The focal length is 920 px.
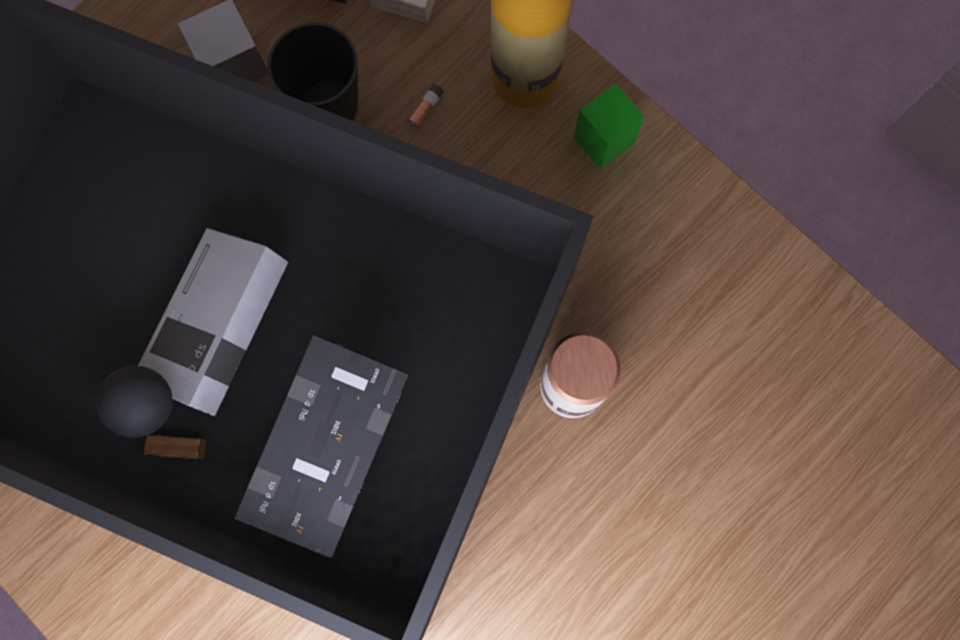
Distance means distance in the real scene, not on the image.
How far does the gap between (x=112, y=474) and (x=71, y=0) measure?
1379 mm

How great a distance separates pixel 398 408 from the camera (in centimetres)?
93.1

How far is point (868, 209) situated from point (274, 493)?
1422 millimetres

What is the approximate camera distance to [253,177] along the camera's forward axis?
98.4cm

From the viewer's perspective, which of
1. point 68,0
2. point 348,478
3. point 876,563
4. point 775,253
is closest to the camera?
point 348,478

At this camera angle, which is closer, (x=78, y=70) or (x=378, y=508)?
(x=378, y=508)

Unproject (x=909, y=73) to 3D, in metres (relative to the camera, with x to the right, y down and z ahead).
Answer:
(0.869, -0.499, 1.861)

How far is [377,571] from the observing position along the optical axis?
2.948 feet

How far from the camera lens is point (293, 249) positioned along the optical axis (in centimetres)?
96.7

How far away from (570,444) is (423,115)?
1.252ft

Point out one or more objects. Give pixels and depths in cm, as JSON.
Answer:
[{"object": "box", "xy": [213, 318], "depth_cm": 89.1}]

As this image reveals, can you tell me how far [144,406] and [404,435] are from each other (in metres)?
0.249

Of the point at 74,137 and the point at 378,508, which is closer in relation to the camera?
the point at 378,508

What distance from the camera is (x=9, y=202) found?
3.221 feet

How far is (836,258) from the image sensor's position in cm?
178.4

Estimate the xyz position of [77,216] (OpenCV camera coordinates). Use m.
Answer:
(-0.428, -0.110, 0.977)

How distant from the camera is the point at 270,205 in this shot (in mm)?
977

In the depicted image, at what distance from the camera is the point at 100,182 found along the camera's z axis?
0.985 m
